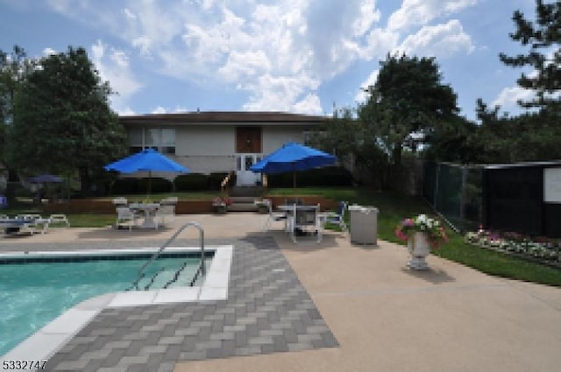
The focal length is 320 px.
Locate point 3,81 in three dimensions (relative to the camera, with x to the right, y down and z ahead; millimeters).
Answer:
(-22826, -8610, 26078)

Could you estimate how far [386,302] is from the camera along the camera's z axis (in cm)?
434

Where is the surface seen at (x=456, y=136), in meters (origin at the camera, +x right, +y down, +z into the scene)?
(8.20, -2.33, 14.75)

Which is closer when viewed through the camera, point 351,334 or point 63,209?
point 351,334

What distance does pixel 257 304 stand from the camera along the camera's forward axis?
4211 millimetres

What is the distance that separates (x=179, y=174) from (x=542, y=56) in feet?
66.4

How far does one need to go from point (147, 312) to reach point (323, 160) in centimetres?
666

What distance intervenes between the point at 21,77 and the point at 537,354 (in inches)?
1481

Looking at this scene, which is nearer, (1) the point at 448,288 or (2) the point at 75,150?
(1) the point at 448,288

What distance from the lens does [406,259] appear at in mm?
6609

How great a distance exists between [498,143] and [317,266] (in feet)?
32.0

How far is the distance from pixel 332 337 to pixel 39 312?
15.8ft

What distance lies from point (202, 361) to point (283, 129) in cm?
2216

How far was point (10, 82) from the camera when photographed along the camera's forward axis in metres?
26.5

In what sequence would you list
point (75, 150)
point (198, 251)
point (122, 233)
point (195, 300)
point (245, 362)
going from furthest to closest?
1. point (75, 150)
2. point (122, 233)
3. point (198, 251)
4. point (195, 300)
5. point (245, 362)

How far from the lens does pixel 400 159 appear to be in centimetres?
1831

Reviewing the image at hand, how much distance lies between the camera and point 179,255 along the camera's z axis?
24.2 feet

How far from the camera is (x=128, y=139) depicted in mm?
22656

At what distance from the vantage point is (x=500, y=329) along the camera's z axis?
3.58 metres

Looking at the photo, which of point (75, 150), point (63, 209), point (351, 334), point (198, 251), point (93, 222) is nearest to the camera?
point (351, 334)

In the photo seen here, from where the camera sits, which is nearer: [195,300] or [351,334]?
[351,334]

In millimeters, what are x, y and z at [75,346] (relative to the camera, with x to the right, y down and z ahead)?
(-2014, 1579, 3109)

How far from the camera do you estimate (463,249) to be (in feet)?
25.3
